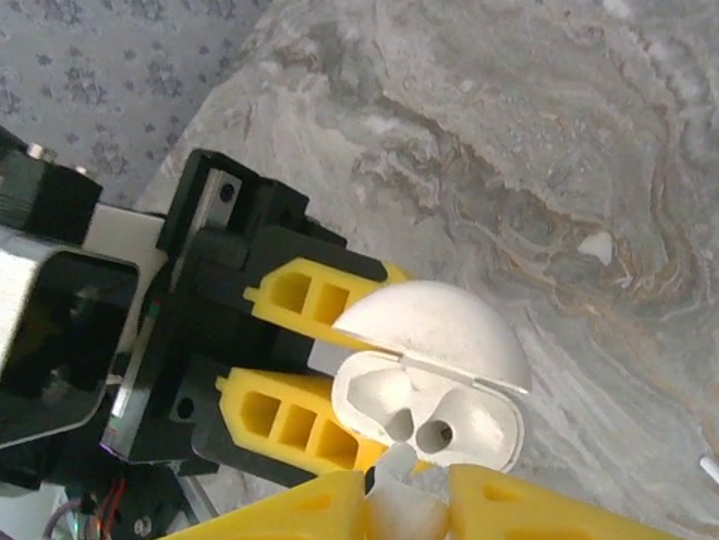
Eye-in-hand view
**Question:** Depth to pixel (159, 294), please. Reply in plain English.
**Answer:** The picture puts pixel (159, 294) at a depth of 15.7 centimetres.

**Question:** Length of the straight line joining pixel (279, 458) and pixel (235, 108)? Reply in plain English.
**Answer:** A string stretched from pixel (279, 458) to pixel (235, 108) would measure 54.9 centimetres.

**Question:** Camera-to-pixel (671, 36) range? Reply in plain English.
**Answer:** Seen from the camera, pixel (671, 36) lies at a depth of 34.5 centimetres.

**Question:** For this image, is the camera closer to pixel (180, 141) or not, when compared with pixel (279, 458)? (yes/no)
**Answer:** no

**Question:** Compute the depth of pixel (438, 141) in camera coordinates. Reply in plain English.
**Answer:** Pixel (438, 141) appears at a camera distance of 43.5 centimetres.

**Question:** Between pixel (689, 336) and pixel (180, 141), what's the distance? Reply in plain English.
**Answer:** The Euclidean distance from pixel (689, 336) to pixel (180, 141) measures 59.0 centimetres.

